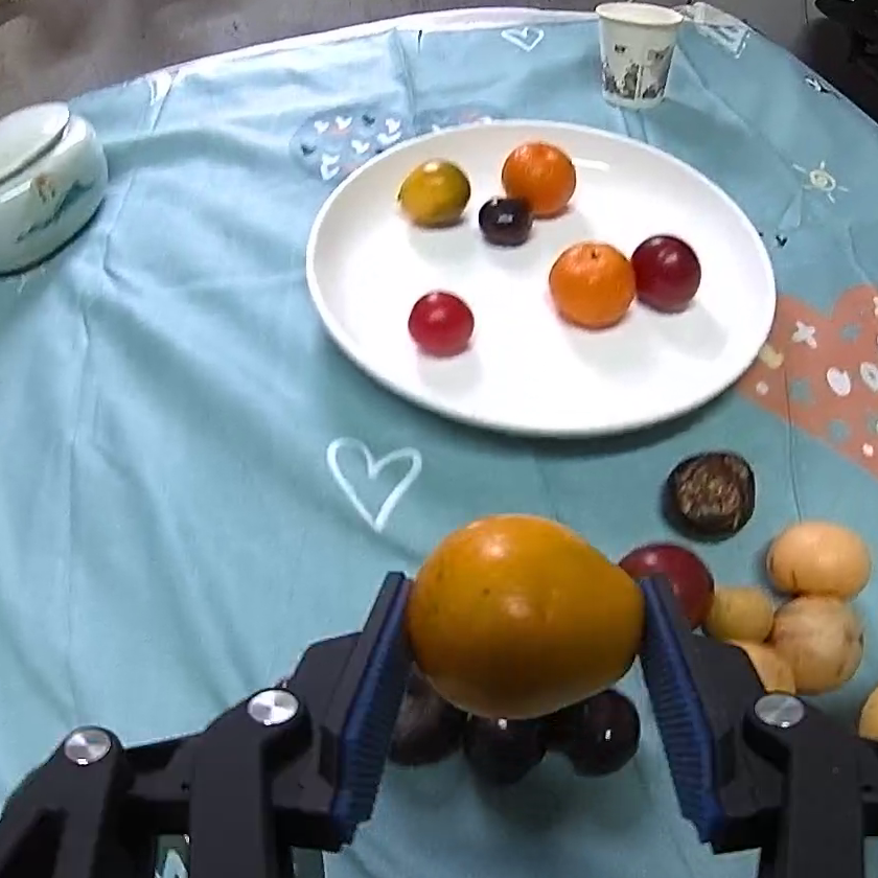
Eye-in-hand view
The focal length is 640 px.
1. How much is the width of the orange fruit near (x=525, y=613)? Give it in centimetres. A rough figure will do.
4
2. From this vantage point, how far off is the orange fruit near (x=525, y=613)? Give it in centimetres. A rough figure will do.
10
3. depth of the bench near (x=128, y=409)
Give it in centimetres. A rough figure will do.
29
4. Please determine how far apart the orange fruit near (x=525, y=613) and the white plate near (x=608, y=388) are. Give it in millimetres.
221
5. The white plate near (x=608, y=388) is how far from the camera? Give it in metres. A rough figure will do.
0.31
